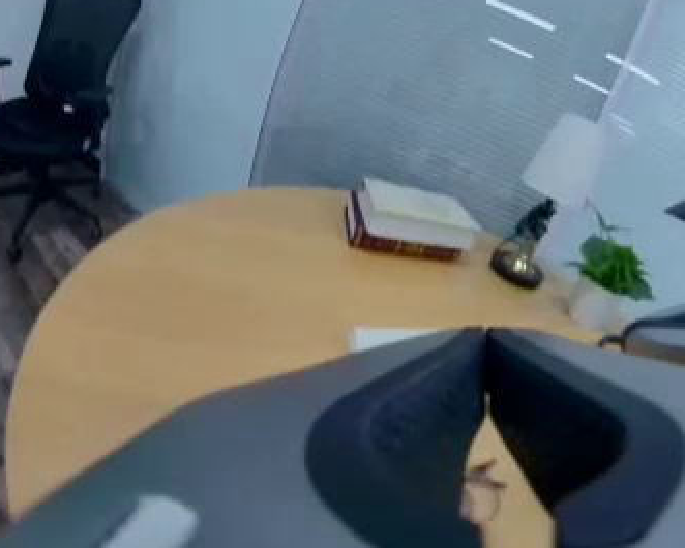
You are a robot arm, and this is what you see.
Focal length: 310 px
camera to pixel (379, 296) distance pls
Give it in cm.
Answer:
About 49.9 cm
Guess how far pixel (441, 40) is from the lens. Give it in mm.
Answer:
About 735 mm
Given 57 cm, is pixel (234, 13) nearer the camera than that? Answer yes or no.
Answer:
No
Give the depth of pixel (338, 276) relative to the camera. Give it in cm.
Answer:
About 51.7 cm
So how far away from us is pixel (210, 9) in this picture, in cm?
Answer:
About 106.5 cm
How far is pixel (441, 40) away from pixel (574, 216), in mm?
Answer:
About 722 mm
